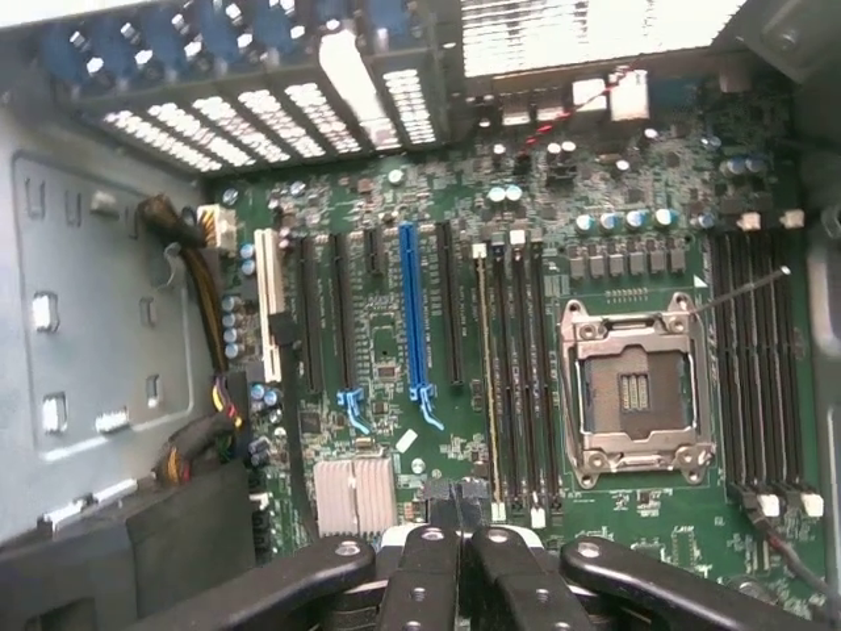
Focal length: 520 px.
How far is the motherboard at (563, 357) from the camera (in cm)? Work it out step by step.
Real span ≈ 30.7 cm
Opposite edges: (249, 378), (809, 342)
Apparent span = √((809 - 249)² + (378 - 342)²) = 561 px
Distance from the camera = focal length · real span / apparent span = 520 · 30.7 / 561 = 28.5 cm
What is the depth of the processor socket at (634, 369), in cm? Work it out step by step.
Real span ≈ 8.3 cm
Opposite edges: (631, 315), (641, 469)
Apparent span = √((641 - 631)² + (469 - 315)²) = 154 px
Distance from the camera = focal length · real span / apparent span = 520 · 8.3 / 154 = 28.0 cm
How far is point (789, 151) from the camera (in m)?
0.269
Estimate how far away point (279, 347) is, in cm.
28.7
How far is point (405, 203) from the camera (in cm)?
29.4
